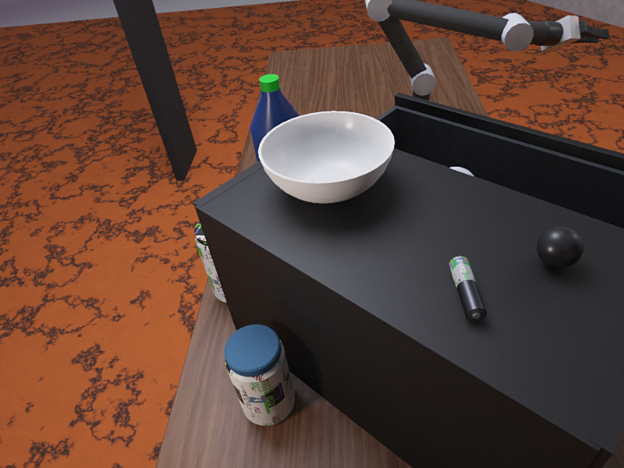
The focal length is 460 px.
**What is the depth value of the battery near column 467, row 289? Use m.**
0.418 meters.

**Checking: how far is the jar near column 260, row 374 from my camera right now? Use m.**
Close to 0.542 meters.

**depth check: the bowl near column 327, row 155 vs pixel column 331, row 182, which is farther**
It would be the bowl near column 327, row 155.

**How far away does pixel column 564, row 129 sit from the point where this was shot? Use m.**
Close to 2.420 meters.

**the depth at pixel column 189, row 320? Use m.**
Around 1.700 meters.

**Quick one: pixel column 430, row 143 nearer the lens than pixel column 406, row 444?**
No

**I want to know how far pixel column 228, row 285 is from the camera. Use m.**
0.655 meters, roughly.

